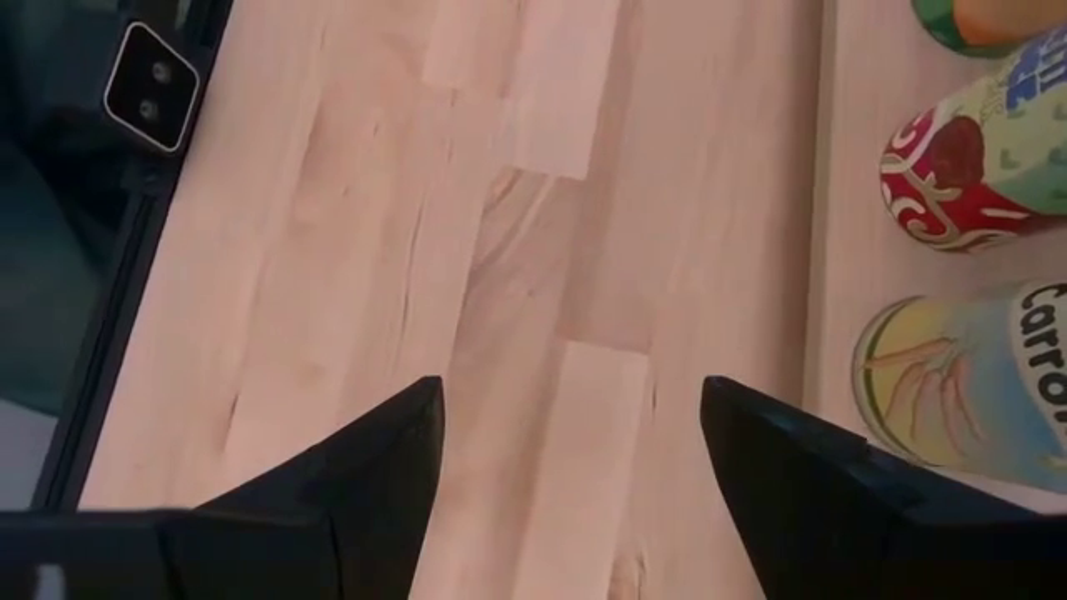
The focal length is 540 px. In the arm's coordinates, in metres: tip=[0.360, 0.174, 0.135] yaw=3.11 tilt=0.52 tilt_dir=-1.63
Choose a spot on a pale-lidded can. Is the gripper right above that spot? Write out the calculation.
Pale-lidded can: at (957, 359)
Where the gripper would land: (546, 392)
Error right in the picture ~ 0.122 m
Error up in the picture ~ 0.011 m
Picture right, in the arm's axes = (cos(yaw), sin(yaw)) = (cos(3.11), sin(3.11)) = (-1.000, 0.032)
Picture up, in the arm's axes = (-sin(yaw), cos(yaw)) = (-0.032, -1.000)
Move = error right * picture right + error up * picture up = 0.122 * (-1.000, 0.032) + 0.011 * (-0.032, -1.000) = (-0.122, -0.007) m
Target = tip + move = (0.360, 0.174) + (-0.122, -0.007) = (0.238, 0.167) m
Length of the move = sqrt((-0.122)**2 + (-0.007)**2) = 0.122 m
Lined up (within 0.02 m)? 0.122 >= 0.02, so no
